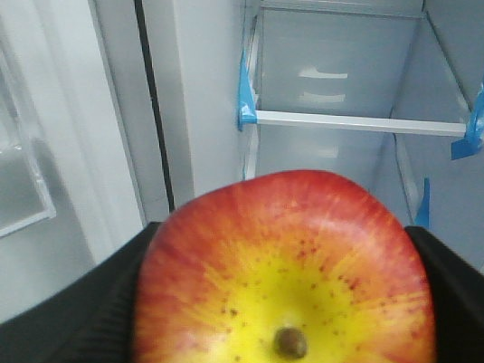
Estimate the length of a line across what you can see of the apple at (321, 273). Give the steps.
True size ~ 5.8 cm
Endpoints: (139, 273), (424, 273)
Apparent size = 424 - 139 = 285 px
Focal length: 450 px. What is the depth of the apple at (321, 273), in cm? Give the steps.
Depth = focal length * true size / apparent size = 450 * 5.8 / 285 = 9.2 cm
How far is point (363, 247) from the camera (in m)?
0.090
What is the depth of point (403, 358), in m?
0.063
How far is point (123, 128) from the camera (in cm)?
27.9
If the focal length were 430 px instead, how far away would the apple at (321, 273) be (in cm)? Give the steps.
Depth = focal length * true size / apparent size = 430 * 5.8 / 285 = 8.8 cm
